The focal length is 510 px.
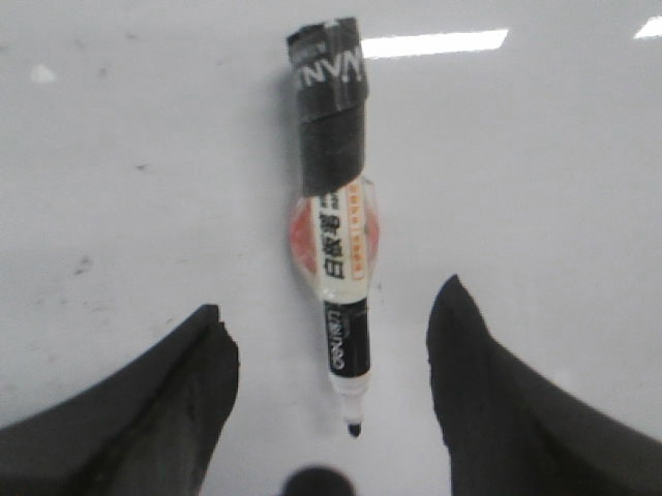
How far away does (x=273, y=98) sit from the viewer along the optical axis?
0.160 meters

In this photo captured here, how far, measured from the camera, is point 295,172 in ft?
0.551

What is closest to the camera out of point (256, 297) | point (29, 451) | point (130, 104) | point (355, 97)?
point (29, 451)

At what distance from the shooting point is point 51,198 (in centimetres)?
16.4

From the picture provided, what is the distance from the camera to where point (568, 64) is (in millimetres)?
164

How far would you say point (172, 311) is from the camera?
180 millimetres

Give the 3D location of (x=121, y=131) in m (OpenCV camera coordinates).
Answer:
(-0.065, -0.029, 0.159)

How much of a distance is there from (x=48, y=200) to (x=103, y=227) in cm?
1.9

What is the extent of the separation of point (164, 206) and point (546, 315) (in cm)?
14.5

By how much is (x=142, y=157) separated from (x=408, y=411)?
138 mm

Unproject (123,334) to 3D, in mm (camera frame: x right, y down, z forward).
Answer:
(-74, 39, 182)

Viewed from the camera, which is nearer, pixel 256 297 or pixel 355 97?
pixel 355 97

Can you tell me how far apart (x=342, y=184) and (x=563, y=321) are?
111 millimetres

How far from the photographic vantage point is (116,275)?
0.174 metres

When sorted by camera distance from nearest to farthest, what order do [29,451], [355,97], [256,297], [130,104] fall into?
[29,451], [355,97], [130,104], [256,297]

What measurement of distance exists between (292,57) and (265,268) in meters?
0.074

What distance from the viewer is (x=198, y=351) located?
0.099m

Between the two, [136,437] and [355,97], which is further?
[355,97]

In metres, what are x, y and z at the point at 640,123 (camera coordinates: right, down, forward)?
(0.104, -0.034, 0.172)

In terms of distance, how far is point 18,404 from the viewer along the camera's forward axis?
0.616 feet

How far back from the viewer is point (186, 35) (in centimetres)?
15.2

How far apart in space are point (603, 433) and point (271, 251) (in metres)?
0.123
